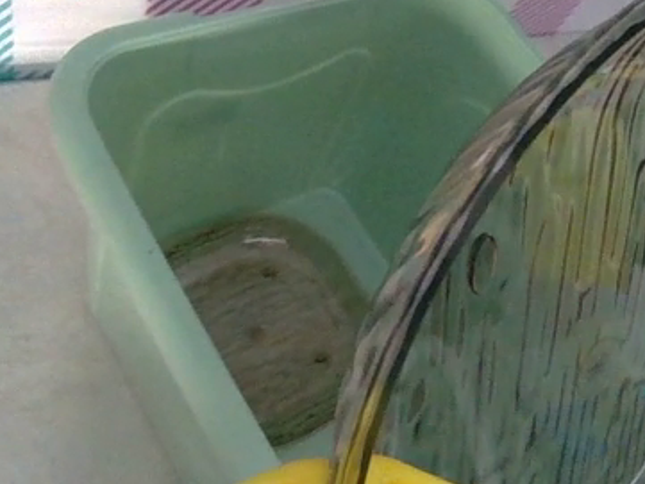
Figure out whether pixel [68, 31] or pixel [603, 379] is nearer the camera. Format: JSON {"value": "pixel [603, 379]"}
Tell me the distance between the camera and pixel [111, 354]. Answer in millimeters. Format: JSON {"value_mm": 415}
From where this photo was taken, how far away is pixel [211, 440], in millimeters? Format: JSON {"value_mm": 226}
Could you work out the distance between pixel [68, 31] and pixel [61, 218], in millimeters? Format: JSON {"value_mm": 134}
How far into the scene is pixel [61, 218], counting from the camera, in millimeters? Format: JSON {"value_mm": 444}
